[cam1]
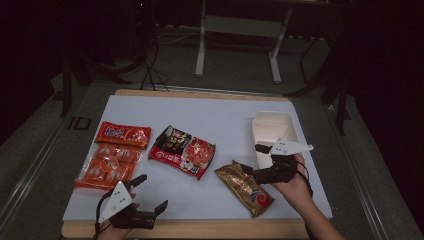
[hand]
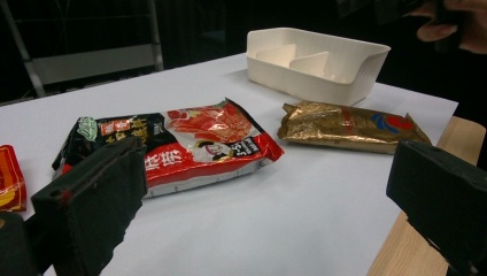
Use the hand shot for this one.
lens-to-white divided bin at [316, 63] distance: 49 cm
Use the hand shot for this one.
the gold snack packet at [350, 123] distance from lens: 32 cm
